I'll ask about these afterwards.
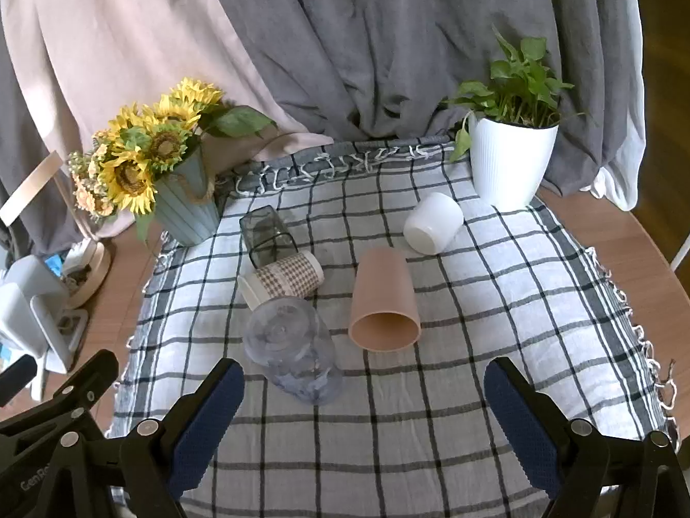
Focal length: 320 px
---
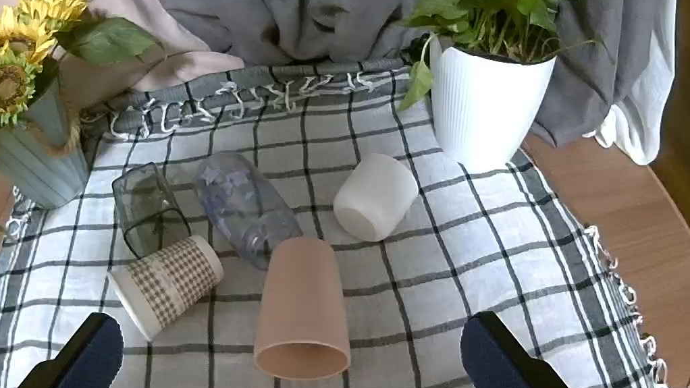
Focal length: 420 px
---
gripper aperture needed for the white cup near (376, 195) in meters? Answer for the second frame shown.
0.064
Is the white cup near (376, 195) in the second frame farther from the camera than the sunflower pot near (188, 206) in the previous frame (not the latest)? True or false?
False.
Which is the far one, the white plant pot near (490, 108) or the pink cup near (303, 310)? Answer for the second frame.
white plant pot
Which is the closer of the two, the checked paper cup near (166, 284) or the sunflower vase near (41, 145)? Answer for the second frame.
checked paper cup
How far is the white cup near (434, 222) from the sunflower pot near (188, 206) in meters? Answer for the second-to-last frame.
0.383
